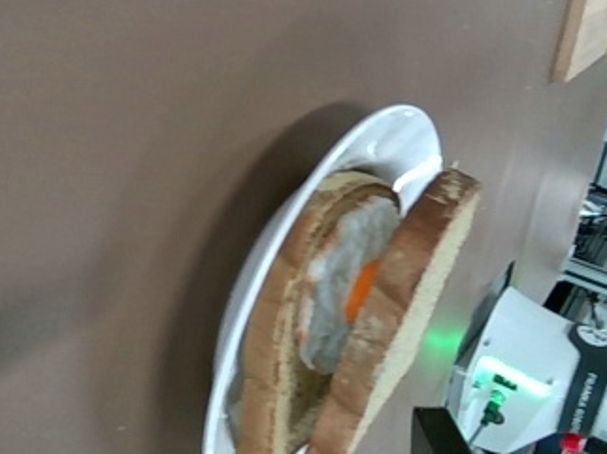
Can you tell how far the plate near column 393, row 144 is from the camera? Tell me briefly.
About 36.9 centimeters from the camera.

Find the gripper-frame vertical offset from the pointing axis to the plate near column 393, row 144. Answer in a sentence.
You'd move 4.6 centimeters up.

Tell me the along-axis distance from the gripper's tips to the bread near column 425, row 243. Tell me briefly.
Looks like 13.5 centimeters.

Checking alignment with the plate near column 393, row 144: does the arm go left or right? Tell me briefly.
Easy: right.

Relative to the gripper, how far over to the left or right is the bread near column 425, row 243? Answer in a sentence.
It's 8.3 centimeters to the right.

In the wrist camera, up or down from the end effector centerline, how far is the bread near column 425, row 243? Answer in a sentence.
Nudge it 1.1 centimeters up.

